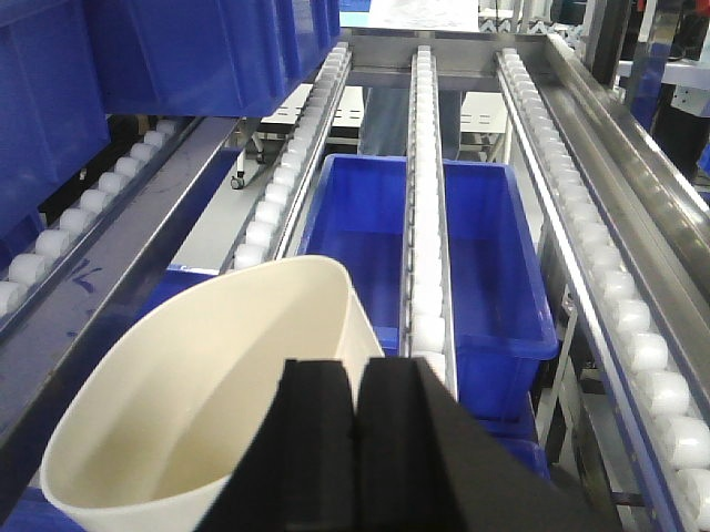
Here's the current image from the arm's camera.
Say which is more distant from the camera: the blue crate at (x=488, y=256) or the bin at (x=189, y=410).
That would be the blue crate.
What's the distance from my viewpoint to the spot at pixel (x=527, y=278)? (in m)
0.777 m from the camera.
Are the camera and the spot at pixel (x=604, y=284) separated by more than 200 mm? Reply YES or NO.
YES
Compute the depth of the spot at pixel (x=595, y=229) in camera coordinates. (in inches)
It's 19.6 in away.
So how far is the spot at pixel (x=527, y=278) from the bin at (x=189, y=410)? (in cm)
59.2 cm
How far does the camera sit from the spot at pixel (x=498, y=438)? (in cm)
Approximately 73.4 cm.
